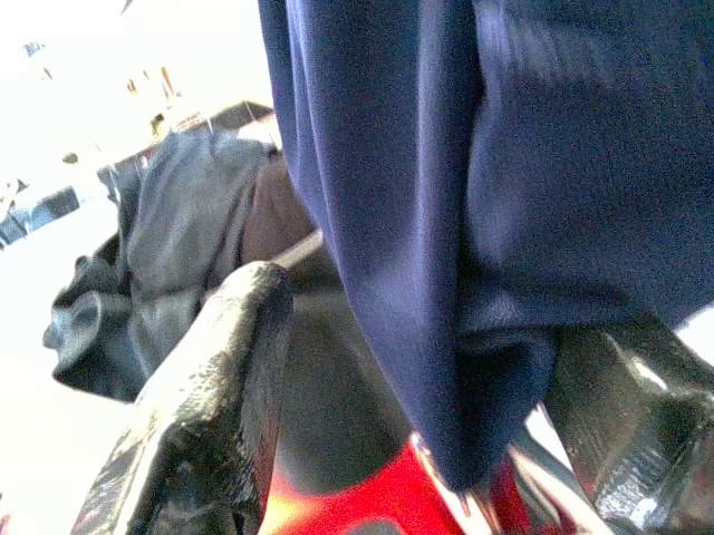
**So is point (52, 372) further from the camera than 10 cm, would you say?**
Yes

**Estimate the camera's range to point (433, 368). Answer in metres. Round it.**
About 0.08 m

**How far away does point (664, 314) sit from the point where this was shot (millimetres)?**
About 67 mm

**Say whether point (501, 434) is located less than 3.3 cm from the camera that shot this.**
No

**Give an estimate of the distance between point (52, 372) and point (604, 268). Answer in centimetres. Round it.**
About 30 cm

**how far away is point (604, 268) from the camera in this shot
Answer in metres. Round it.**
About 0.06 m

